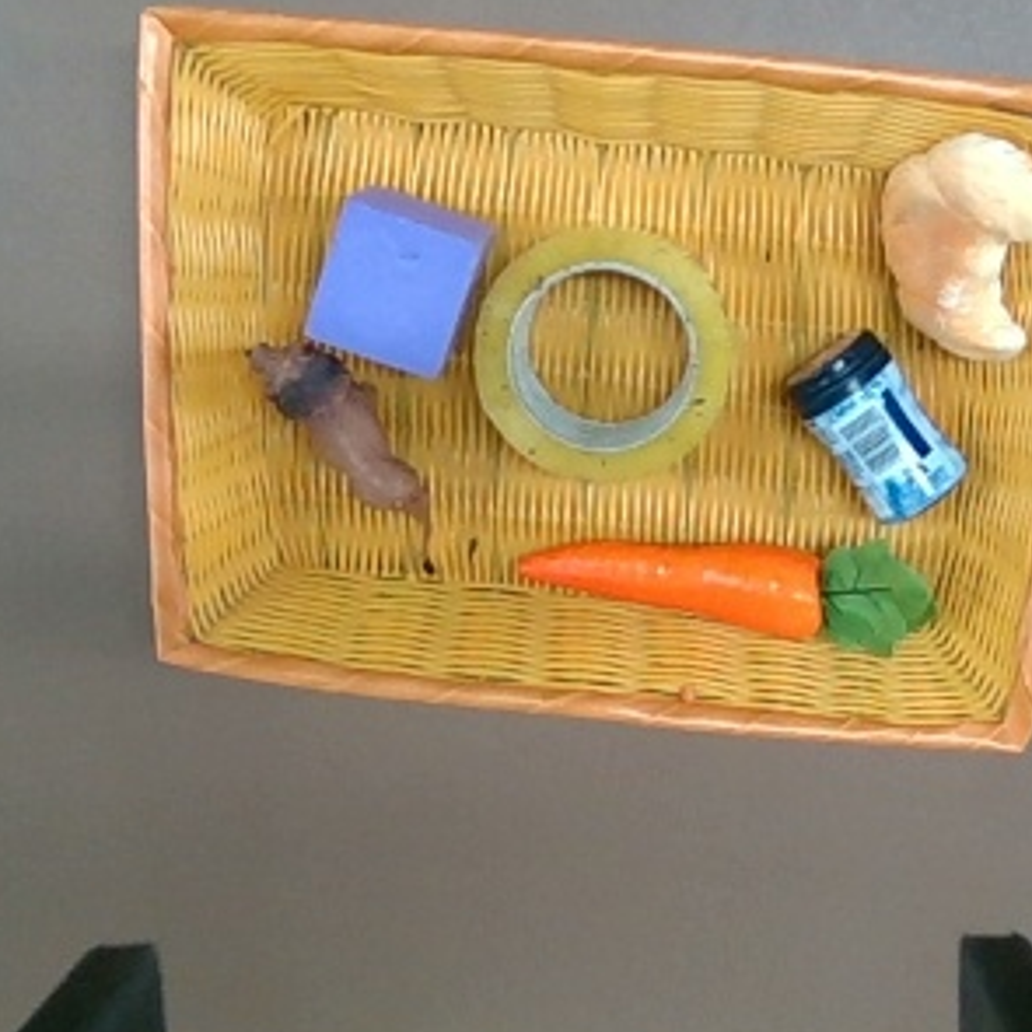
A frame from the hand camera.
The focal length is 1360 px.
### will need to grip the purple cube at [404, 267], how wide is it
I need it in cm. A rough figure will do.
Approx. 6 centimeters

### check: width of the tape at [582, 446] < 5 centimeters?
Nope

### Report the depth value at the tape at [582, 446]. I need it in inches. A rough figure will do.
Approx. 24 inches

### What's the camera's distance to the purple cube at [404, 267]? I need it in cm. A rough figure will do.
Approx. 56 centimeters

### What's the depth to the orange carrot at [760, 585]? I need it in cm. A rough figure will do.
Approx. 62 centimeters

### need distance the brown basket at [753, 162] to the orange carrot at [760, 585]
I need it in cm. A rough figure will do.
Approx. 19 centimeters

